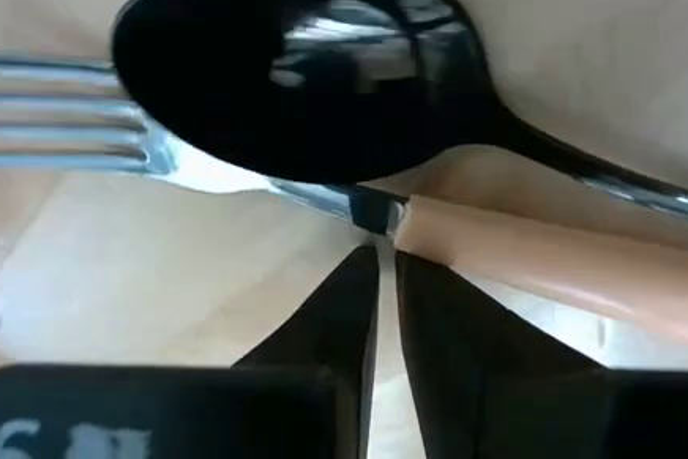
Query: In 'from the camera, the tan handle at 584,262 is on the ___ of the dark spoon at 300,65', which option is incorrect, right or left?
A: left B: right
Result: A: left
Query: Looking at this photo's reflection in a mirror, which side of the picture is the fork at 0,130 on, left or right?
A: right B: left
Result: A: right
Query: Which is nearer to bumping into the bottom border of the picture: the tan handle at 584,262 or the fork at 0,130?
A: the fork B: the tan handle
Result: B: the tan handle
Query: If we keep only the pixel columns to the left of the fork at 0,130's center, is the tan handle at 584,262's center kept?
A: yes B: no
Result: B: no
